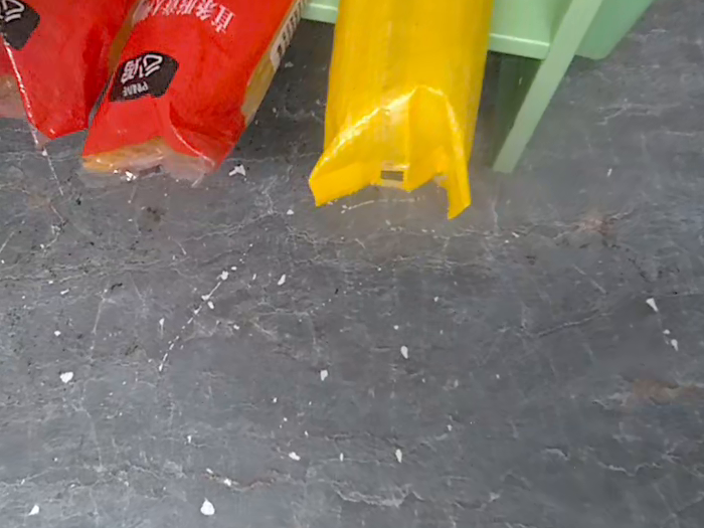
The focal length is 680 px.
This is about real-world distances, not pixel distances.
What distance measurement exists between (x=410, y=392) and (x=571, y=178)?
0.577 feet

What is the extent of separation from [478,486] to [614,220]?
0.18m

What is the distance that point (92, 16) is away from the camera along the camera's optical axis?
0.30 meters

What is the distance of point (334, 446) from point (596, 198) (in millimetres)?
229

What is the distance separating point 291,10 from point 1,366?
0.26m

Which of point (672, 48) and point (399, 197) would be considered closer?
point (399, 197)

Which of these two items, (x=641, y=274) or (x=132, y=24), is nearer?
(x=132, y=24)

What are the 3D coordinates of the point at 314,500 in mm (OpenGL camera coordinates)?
(-24, -121, -382)

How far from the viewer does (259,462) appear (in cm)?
38.5

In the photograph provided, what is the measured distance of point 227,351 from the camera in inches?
15.98

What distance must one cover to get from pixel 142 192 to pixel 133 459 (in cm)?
16.2

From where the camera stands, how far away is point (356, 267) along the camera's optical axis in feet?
1.42

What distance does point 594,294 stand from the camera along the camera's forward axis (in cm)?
44.3

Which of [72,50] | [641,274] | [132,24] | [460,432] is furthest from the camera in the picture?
[641,274]

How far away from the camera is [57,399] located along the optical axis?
38.6cm

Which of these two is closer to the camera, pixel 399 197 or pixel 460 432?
pixel 460 432

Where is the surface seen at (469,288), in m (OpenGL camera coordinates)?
(0.068, -0.013, -0.437)

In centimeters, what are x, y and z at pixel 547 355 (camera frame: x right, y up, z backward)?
(11.1, -4.9, -42.6)

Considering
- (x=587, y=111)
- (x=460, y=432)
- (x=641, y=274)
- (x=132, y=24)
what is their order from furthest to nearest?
(x=587, y=111) → (x=641, y=274) → (x=460, y=432) → (x=132, y=24)

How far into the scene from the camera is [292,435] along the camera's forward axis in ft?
1.29

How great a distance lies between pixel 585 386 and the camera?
1.383ft

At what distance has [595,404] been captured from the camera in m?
0.42

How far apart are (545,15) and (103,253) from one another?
0.29 metres
